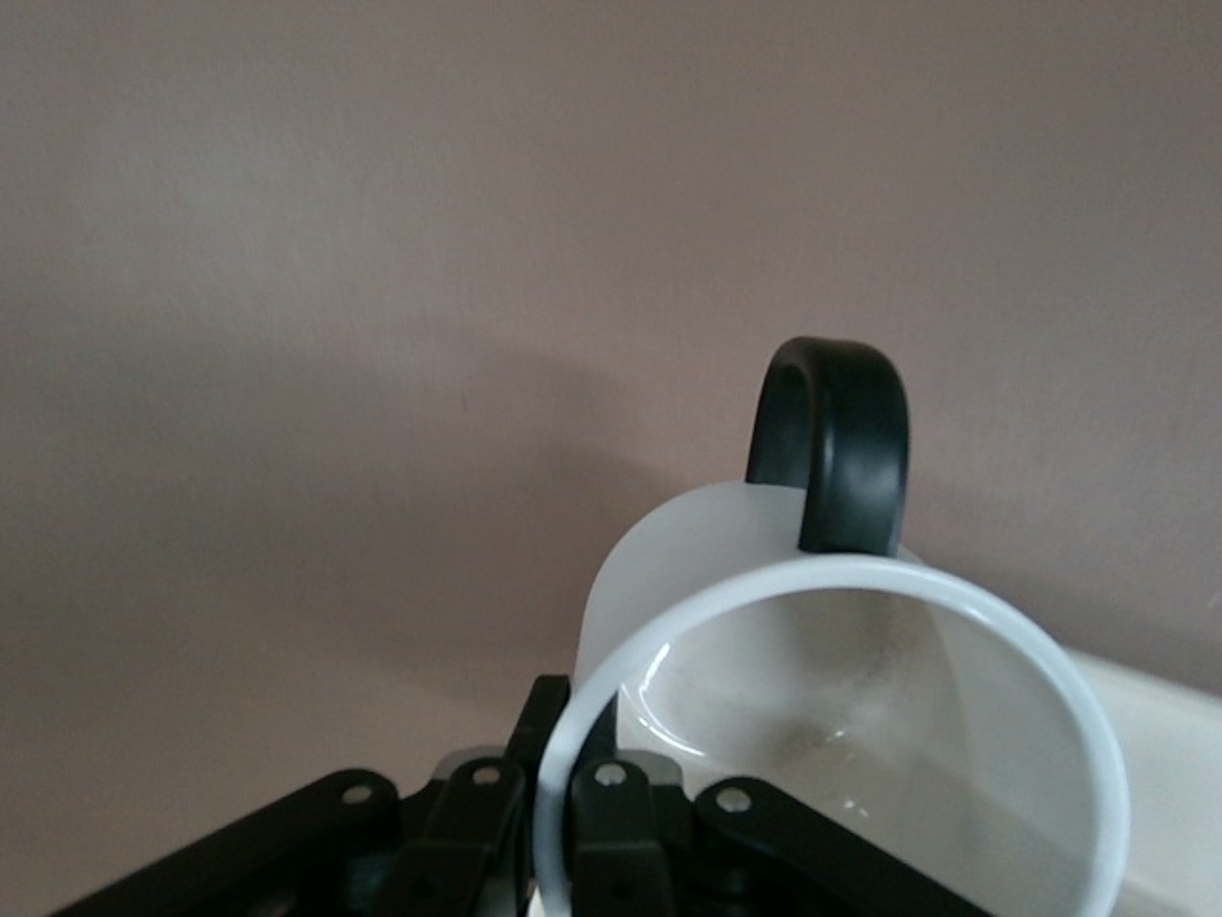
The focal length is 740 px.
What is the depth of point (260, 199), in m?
0.287
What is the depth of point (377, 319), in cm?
28.8
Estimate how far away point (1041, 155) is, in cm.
27.6
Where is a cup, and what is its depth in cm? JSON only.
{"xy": [760, 639], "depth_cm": 17.7}
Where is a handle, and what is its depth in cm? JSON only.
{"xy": [829, 434], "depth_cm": 11.2}
